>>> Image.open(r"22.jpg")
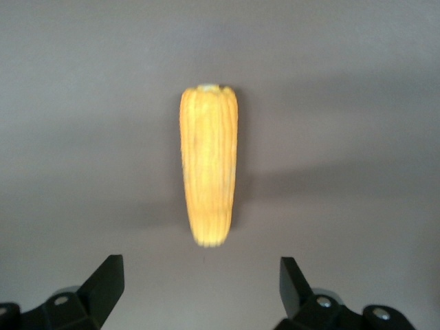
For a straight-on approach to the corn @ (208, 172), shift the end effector 0 mm right and 46 mm up.
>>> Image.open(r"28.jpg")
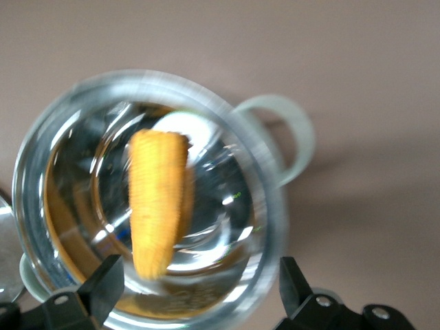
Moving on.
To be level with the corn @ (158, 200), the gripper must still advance 77 mm.
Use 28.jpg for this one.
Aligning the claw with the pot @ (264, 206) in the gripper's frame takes 46 mm right and 21 mm up.
